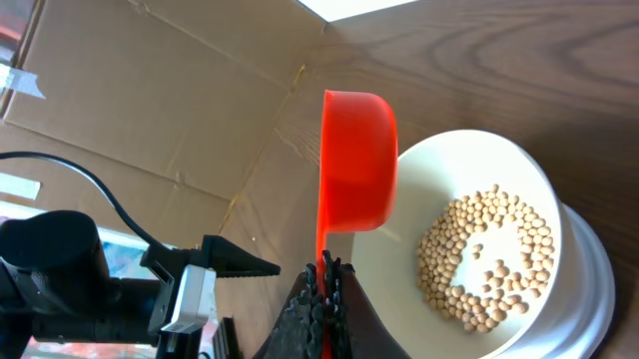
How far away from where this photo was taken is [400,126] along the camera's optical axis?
471 millimetres

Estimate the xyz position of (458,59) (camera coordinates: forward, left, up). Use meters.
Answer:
(0.422, -0.186, 0.156)

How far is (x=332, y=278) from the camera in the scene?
0.272 feet

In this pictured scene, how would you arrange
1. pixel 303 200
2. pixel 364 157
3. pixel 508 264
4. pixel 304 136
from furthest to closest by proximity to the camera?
pixel 304 136 > pixel 303 200 > pixel 508 264 > pixel 364 157

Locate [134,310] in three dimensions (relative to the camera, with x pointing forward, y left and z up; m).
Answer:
(0.281, 0.159, -0.116)

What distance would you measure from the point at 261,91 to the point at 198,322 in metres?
0.772

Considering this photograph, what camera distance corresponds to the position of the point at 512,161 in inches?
8.47

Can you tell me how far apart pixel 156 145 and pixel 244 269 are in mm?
672

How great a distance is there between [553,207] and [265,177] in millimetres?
740

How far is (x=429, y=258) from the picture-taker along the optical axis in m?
0.292

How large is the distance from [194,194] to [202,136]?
0.590ft

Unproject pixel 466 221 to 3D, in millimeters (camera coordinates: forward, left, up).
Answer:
(275, -128, -38)

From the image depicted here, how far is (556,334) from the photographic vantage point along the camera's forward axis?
203 mm

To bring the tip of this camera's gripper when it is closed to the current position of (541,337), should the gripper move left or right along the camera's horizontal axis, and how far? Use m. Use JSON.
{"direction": "right", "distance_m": 0.143}

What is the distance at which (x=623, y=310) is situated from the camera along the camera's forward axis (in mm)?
209

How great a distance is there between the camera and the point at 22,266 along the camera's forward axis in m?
0.222

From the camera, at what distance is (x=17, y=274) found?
229mm

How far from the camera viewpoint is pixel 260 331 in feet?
1.924

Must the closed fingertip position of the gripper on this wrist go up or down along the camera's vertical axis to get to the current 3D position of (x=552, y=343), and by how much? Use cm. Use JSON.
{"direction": "down", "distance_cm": 7.1}

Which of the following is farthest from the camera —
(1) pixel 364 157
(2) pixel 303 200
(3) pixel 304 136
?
(3) pixel 304 136

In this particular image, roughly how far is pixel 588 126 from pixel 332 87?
514 mm

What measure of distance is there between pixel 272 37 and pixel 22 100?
2.041ft

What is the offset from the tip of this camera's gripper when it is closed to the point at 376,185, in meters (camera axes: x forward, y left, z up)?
(0.006, -0.019, 0.032)

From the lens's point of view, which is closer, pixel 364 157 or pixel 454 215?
pixel 364 157

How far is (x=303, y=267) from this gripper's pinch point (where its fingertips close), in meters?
0.467

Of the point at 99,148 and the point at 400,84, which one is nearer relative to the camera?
the point at 400,84

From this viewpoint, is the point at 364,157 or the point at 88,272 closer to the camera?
the point at 364,157
